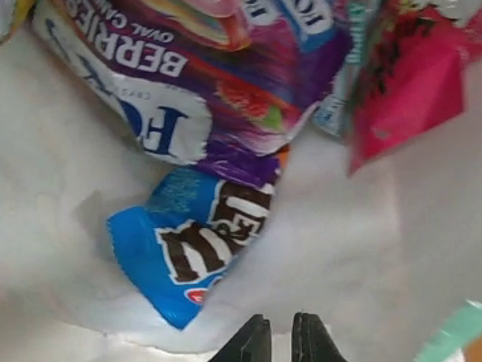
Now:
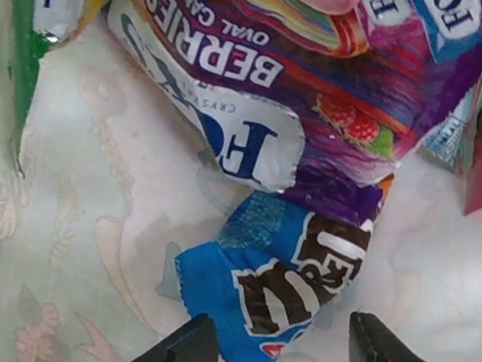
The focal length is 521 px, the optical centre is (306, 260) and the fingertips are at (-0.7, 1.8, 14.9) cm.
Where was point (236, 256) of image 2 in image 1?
[158, 218]
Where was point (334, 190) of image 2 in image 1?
[238, 160]
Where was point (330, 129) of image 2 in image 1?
[230, 109]
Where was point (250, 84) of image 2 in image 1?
[161, 75]
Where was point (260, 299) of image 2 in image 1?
[180, 251]
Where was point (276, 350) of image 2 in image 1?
[198, 296]
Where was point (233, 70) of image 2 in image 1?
[146, 64]
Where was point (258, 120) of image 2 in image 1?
[171, 104]
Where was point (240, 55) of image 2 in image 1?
[150, 51]
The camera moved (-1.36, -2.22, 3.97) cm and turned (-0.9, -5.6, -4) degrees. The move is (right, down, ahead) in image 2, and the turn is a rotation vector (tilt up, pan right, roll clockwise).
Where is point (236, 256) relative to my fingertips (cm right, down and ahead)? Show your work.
Match in image 1: (158, 218)
Lens distortion: small
With the camera's turn undone = (158, 218) rotated by (0.9, 5.6, 4) degrees = (215, 203)
Parallax in y = 203 − 256 = -53 px
Pixels from centre = 203 − 260 = -57 px
Depth = (focal length × move down − pixels from centre × move ahead) / parallax = (521 × (-2.22) − (-57) × 3.97) / (-53) = (-1156.62 − (-226.29)) / (-53) = -930.33 / (-53) = 17.6 cm
Right of the camera = (x − centre x) × depth / focal length = (236 − 306) × 17.6 / 521 = -2.4 cm
Down from the camera = (y − centre y) × depth / focal length = (256 − 260) × 17.6 / 521 = -0.1 cm
From the fingertips = (right, down, depth) − fingertips = (-2.4, -0.1, 17.6) − (-0.7, 1.8, 14.9) = (-1.7, -1.9, 2.7) cm
Between the fingers? no
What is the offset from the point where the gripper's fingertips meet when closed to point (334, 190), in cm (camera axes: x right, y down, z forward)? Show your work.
Match in image 1: (238, 160)
Lens distortion: small
With the camera's turn undone = (238, 160) rotated by (0.9, 5.6, 4) degrees = (296, 150)
Parallax in y = 150 − 190 = -40 px
Pixels from centre = 150 − 260 = -110 px
Depth = (focal length × move down − pixels from centre × move ahead) / parallax = (521 × (-2.22) − (-110) × 3.97) / (-40) = (-1156.62 − (-436.7)) / (-40) = -719.92 / (-40) = 18.0 cm
Right of the camera = (x − centre x) × depth / focal length = (334 − 306) × 18.0 / 521 = 1.0 cm
Down from the camera = (y − centre y) × depth / focal length = (190 − 260) × 18.0 / 521 = -2.4 cm
From the fingertips = (right, down, depth) − fingertips = (1.0, -2.4, 18.0) − (-0.7, 1.8, 14.9) = (1.7, -4.2, 3.1) cm
Between the fingers? no
